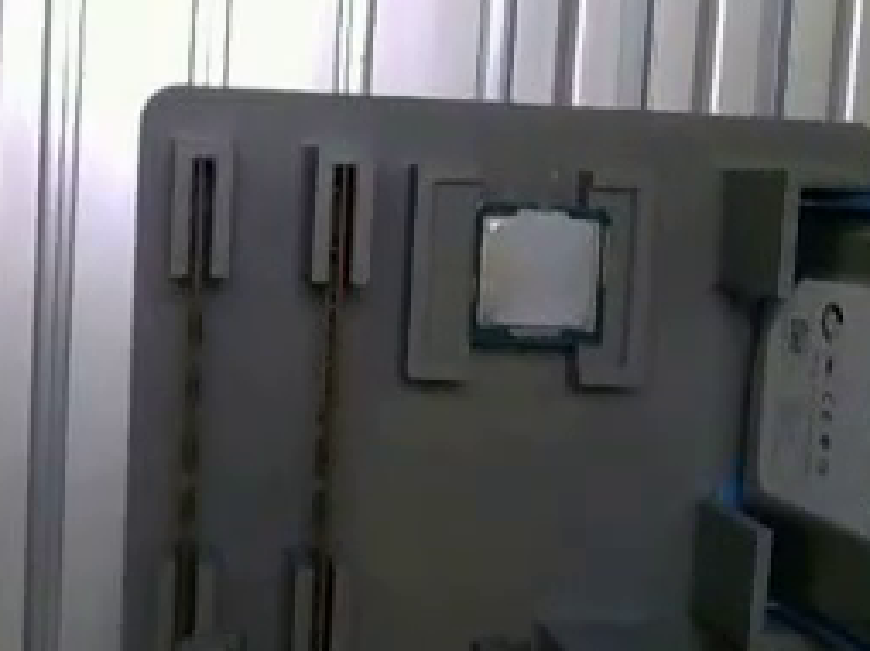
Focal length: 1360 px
Operator: Quick one: is the square silver processor at x=542, y=251 under 0.08 m wide?
(1) No
(2) Yes
Robot: 2
